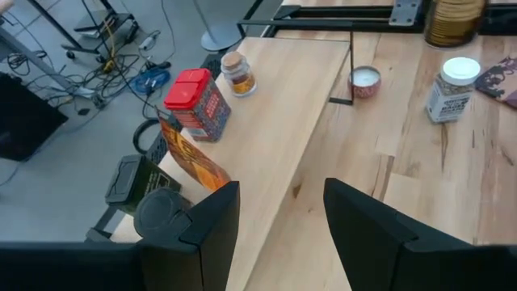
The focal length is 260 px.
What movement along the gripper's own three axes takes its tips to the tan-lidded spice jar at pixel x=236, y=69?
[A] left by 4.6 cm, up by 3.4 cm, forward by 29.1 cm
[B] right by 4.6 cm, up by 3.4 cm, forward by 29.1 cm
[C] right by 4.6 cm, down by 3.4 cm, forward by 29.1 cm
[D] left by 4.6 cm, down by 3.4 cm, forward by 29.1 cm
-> A
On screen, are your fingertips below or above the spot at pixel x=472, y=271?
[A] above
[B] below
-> A
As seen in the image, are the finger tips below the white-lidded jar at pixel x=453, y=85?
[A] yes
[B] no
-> A
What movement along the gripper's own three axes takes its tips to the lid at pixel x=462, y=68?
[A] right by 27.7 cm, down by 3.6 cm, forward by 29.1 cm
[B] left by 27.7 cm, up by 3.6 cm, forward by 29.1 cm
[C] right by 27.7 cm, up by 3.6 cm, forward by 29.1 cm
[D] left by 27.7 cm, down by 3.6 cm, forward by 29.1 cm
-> C
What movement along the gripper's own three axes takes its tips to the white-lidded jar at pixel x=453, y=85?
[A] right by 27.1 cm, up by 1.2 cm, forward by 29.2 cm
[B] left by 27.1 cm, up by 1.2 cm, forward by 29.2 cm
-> A
